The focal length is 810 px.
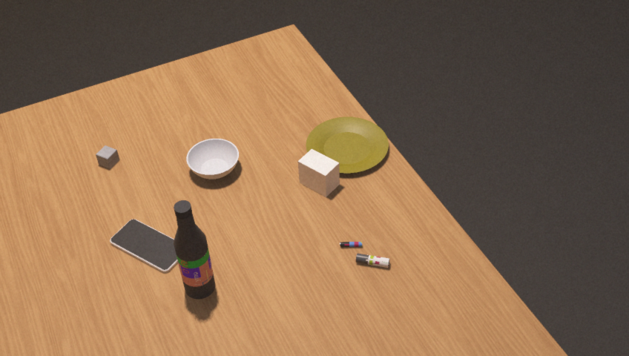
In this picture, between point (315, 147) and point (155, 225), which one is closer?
point (155, 225)

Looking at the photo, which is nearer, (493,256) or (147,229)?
(147,229)

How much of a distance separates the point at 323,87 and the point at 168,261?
0.631 m

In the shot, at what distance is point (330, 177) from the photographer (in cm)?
171.3

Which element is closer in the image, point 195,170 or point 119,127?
point 195,170

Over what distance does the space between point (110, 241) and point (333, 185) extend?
1.569 ft

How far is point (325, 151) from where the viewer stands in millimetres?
1832

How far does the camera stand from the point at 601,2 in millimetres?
3371

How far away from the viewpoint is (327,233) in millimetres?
1665

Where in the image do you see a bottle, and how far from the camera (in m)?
(192, 254), 1.465 m

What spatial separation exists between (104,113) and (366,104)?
4.032ft

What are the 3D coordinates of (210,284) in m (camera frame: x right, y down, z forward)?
(-0.199, 0.203, 1.549)

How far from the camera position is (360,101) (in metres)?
2.975

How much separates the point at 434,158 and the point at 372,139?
37.25 inches

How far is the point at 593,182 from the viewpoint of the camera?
265.0 cm

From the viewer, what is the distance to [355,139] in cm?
185.7

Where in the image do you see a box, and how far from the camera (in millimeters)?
[319, 173], 1700 millimeters

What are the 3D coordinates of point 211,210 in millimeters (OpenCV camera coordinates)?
(-220, 69, 1723)

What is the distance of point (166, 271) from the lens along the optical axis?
1604 millimetres
